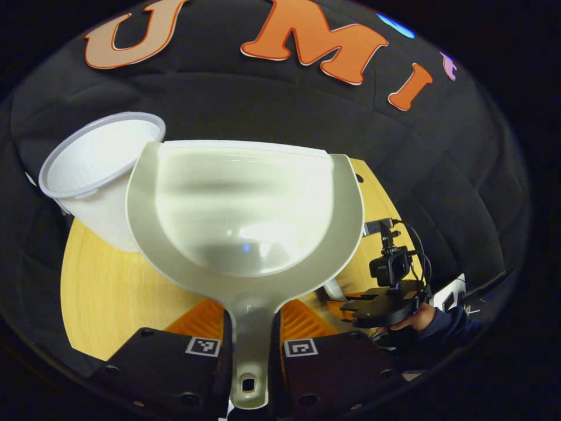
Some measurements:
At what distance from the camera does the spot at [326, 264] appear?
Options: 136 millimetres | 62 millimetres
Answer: 136 millimetres
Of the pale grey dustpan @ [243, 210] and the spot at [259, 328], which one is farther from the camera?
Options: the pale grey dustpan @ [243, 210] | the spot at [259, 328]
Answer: the pale grey dustpan @ [243, 210]
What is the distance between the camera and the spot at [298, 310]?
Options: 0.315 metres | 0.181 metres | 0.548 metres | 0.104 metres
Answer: 0.104 metres
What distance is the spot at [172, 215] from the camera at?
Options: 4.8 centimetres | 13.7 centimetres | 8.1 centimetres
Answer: 13.7 centimetres
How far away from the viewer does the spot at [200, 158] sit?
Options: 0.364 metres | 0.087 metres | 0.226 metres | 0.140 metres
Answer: 0.140 metres
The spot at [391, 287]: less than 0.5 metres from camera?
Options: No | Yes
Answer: Yes
